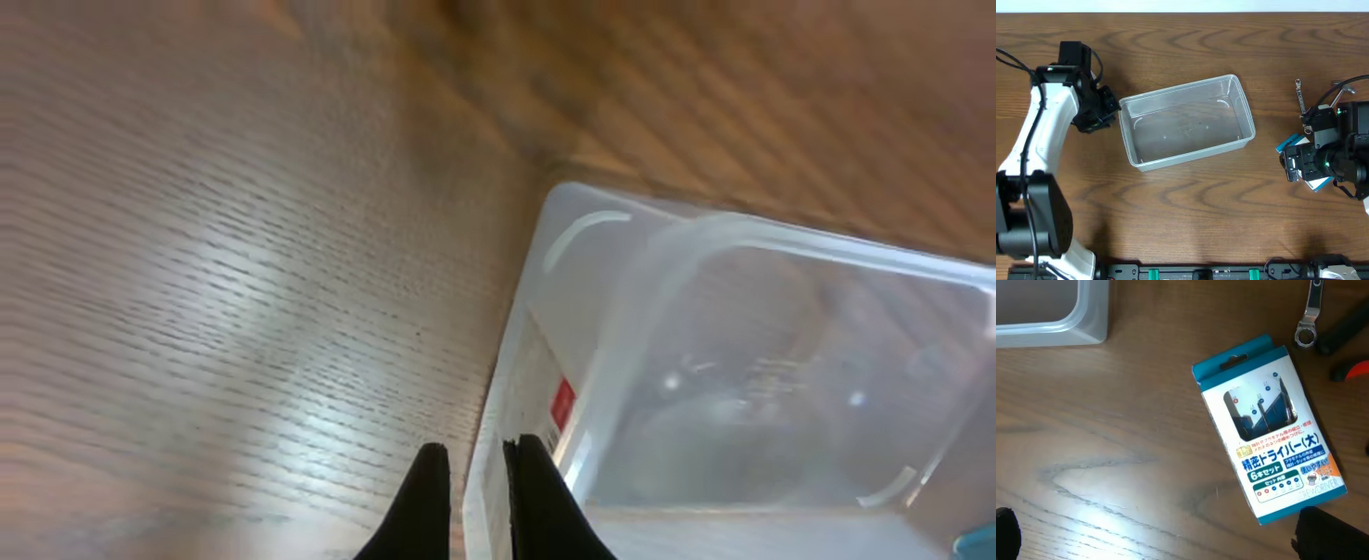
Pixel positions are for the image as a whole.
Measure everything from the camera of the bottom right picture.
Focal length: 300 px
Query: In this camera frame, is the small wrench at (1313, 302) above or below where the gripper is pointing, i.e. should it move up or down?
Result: up
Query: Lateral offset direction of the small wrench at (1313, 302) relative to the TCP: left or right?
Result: right
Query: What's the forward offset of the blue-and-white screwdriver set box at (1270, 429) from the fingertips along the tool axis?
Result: 0.151 m
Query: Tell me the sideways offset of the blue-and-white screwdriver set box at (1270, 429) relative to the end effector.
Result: right 0.097 m
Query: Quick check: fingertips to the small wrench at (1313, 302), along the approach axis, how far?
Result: 0.201 m
